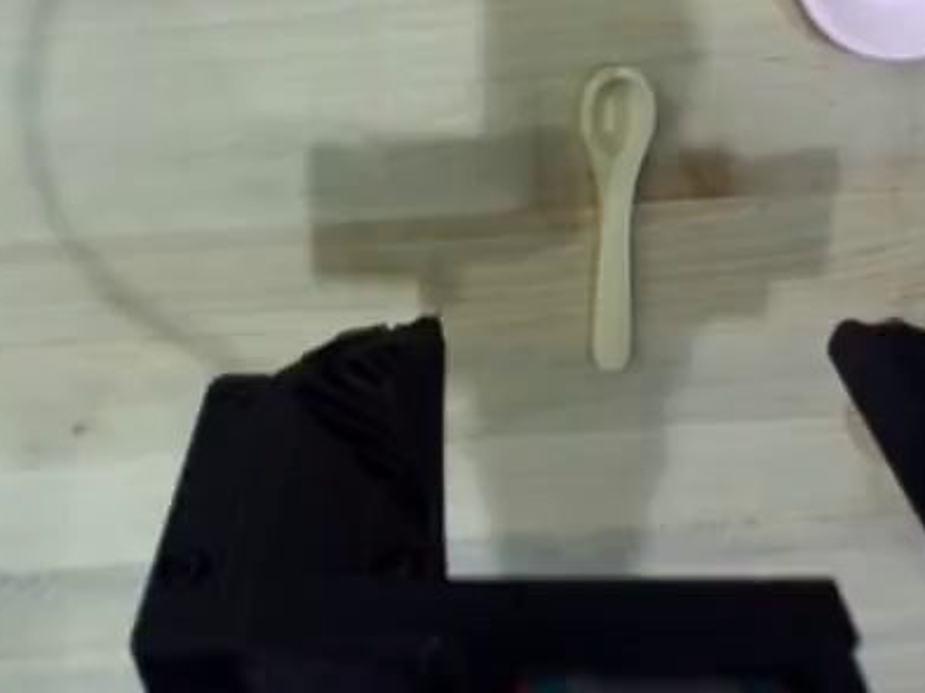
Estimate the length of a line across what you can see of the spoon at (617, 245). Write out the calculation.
Physical size ≈ 11.1 cm
Edges: (617, 66), (617, 369)
Size in the image = 369 - 66 = 303 px
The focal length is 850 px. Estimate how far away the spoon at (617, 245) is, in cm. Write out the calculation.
Distance = focal length × physical size / size in the image = 850 × 11.1 / 303 = 31.1 cm
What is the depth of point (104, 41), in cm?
28.1
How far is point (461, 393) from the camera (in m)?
0.326
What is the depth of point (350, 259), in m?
0.308
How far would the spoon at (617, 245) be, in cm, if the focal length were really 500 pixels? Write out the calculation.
Distance = focal length × physical size / size in the image = 500 × 11.1 / 303 = 18.3 cm
